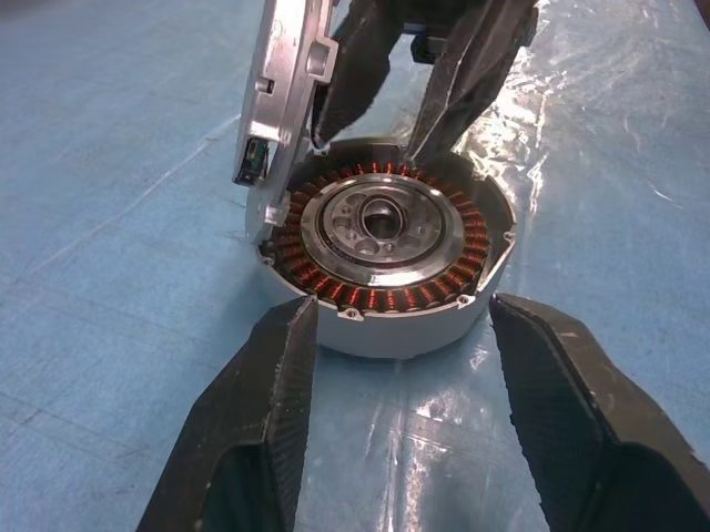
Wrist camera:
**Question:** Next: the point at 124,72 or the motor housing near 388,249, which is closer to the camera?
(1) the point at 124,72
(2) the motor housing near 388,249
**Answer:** 2

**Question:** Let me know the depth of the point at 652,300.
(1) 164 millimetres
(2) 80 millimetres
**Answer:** 1

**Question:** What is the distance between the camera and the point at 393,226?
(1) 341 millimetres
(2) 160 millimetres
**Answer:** 2

